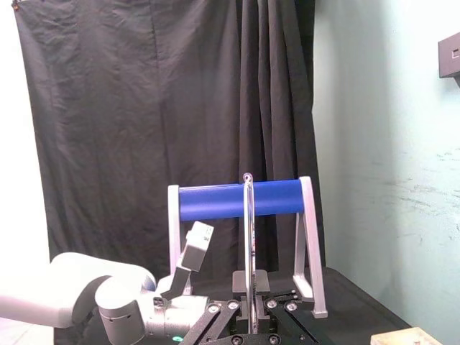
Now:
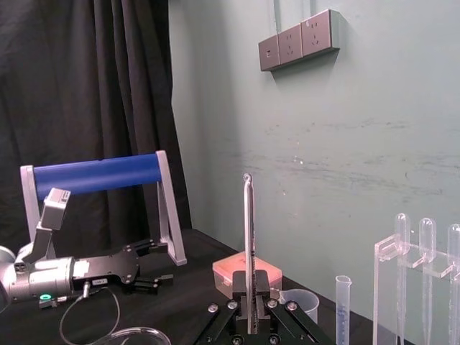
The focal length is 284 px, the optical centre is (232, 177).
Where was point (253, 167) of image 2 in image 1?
[413, 200]
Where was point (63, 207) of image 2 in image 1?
[205, 248]
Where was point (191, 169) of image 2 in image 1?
[325, 193]
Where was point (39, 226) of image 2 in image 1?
[179, 264]
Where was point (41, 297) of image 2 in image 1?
[173, 338]
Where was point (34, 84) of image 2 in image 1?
[185, 106]
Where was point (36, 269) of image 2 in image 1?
[172, 305]
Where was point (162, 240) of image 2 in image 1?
[296, 278]
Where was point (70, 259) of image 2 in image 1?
[205, 299]
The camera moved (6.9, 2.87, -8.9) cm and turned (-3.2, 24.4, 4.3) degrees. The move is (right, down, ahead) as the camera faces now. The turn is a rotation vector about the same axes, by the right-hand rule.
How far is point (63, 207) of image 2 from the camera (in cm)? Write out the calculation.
Match in image 1: (205, 248)
Lens distortion: small
Corrected for the turn = (205, 248) rotated by (3.2, -24.4, -4.3) degrees = (77, 247)
Disparity in y = 247 − 207 = 40 px
Pixels from centre = 247 − 177 = 70 px
Depth = (focal length × move down − pixels from centre × move ahead) ÷ disparity = (284 × 2.87 − 70 × (-8.9)) ÷ 40 = (815.08 − (-623)) ÷ 40 = 1438.08 ÷ 40 = 36.0 cm
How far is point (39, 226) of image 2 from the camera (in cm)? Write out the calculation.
Match in image 1: (179, 264)
Lens distortion: small
Corrected for the turn = (179, 264) rotated by (3.2, -24.4, -4.3) degrees = (44, 271)
Disparity in y = 271 − 226 = 45 px
Pixels from centre = 271 − 177 = 94 px
Depth = (focal length × move down − pixels from centre × move ahead) ÷ disparity = (284 × 2.87 − 94 × (-8.9)) ÷ 45 = (815.08 − (-836.6)) ÷ 45 = 1651.68 ÷ 45 = 36.7 cm
